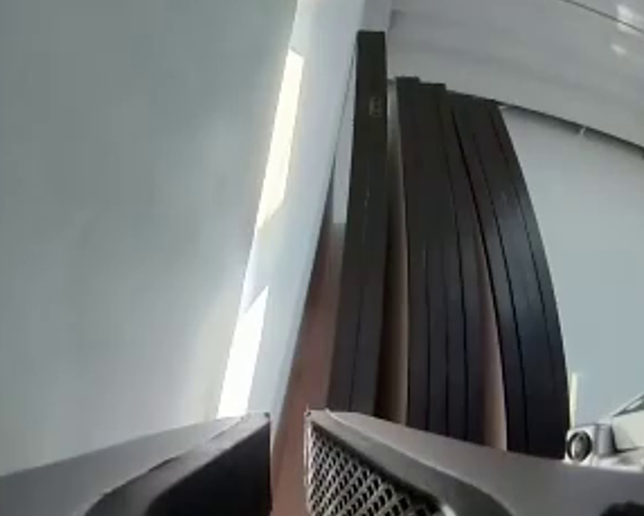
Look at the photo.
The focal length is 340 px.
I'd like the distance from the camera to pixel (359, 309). around 458 millimeters
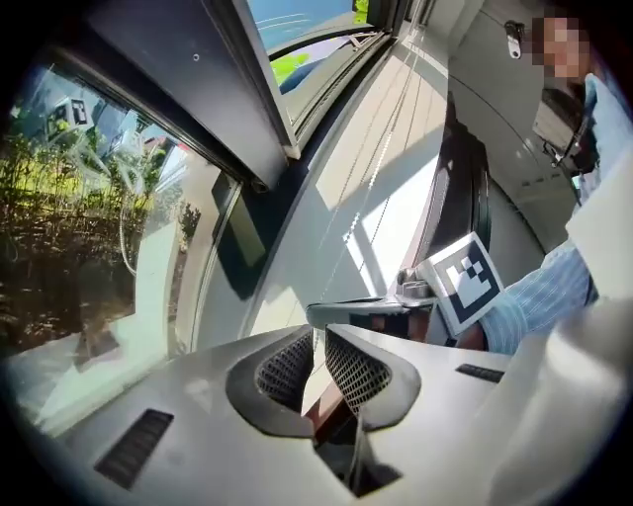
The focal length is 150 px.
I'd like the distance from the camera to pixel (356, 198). around 290 millimeters
